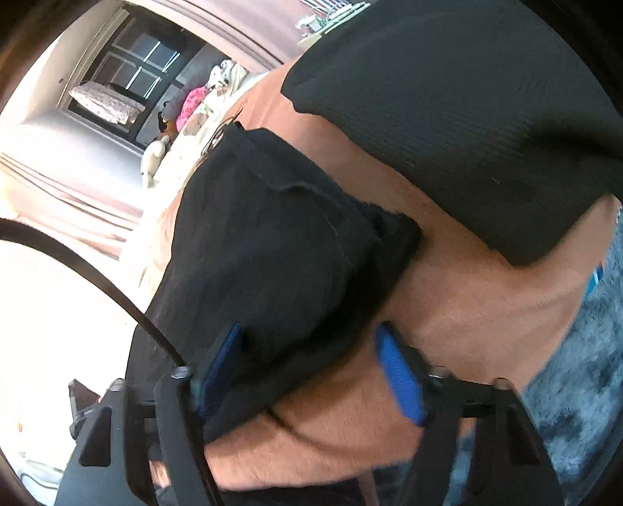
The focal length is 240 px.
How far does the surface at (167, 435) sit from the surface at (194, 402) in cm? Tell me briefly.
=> Around 2.0 centimeters.
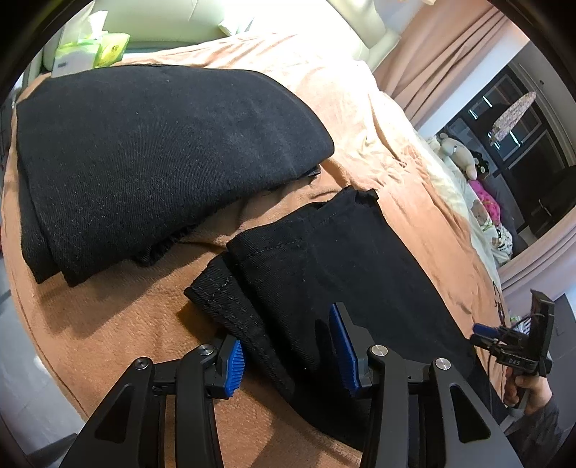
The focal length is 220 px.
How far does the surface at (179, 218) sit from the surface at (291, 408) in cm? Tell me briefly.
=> Around 11.4 centimeters.
